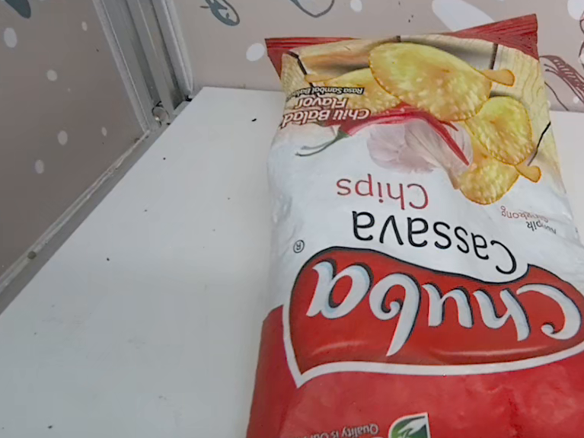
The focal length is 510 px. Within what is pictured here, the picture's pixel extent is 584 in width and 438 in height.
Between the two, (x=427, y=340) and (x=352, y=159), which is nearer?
(x=427, y=340)

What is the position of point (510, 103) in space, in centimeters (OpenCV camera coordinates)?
(12.6, -6.3, 28.0)

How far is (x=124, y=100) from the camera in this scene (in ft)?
1.681

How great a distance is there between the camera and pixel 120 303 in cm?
29.8

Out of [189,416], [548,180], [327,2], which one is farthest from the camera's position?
[327,2]

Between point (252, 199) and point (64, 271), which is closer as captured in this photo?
point (64, 271)

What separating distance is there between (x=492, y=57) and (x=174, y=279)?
0.715 ft

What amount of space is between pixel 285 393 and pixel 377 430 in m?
0.037

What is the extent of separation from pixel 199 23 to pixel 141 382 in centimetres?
33.1

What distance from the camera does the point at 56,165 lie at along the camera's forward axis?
449mm

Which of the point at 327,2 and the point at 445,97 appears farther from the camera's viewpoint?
the point at 327,2

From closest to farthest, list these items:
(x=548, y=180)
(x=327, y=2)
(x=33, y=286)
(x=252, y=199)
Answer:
(x=548, y=180) → (x=33, y=286) → (x=252, y=199) → (x=327, y=2)

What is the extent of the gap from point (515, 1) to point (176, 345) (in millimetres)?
345

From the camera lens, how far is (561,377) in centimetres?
17.5

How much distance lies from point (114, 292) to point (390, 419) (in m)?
0.176

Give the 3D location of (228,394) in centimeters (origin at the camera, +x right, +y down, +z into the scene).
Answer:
(-2.5, 7.3, 24.1)

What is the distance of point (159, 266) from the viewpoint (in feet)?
1.035

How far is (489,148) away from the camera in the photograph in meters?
0.263

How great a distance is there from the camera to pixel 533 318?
7.83 inches

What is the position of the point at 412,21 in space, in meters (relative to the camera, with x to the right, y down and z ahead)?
(0.103, -0.155, 0.433)

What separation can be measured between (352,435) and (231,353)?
0.293ft

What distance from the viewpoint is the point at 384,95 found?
0.269m

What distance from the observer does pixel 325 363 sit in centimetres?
19.3
